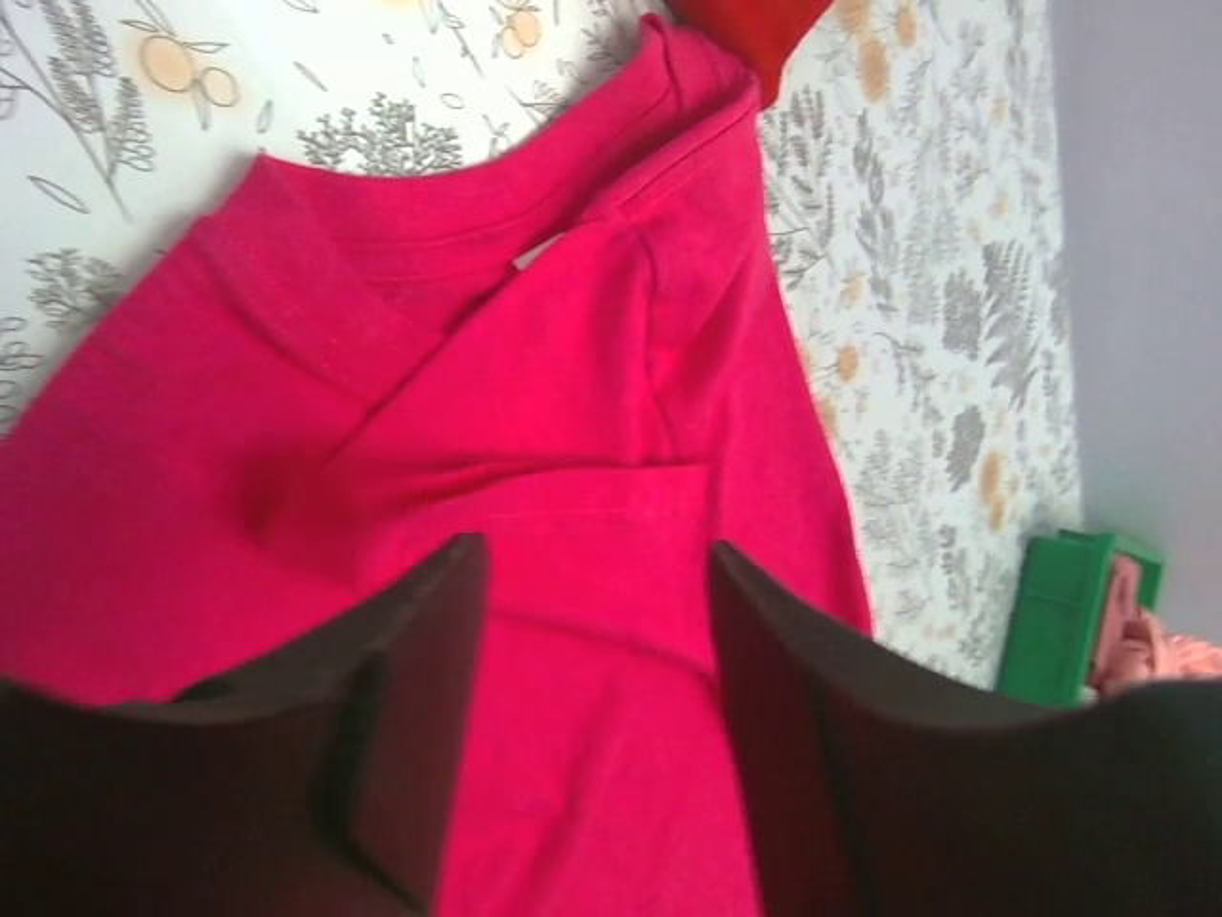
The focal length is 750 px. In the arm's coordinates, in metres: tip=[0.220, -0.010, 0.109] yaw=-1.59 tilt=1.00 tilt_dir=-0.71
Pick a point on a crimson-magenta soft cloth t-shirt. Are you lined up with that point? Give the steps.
Crimson-magenta soft cloth t-shirt: at (337, 386)
Where the gripper would land if lowered vertically: (370, 489)
Error right in the image ≈ -0.009 m
Error up in the image ≈ 0.029 m
Image right, in the arm's axes = (cos(yaw), sin(yaw)) = (cos(-1.59), sin(-1.59)) = (-0.019, -1.000)
Image up, in the arm's axes = (-sin(yaw), cos(yaw)) = (1.000, -0.019)
Move = error right * image right + error up * image up = -0.009 * (-0.019, -1.000) + 0.029 * (1.000, -0.019) = (0.029, 0.008) m
Target = tip + move = (0.220, -0.010) + (0.029, 0.008) = (0.249, -0.002) m
Distance to move = sqrt(0.029^2 + 0.008^2) = 0.030 m
Lined up (within 0.02 m)? 0.030 >= 0.02, so no
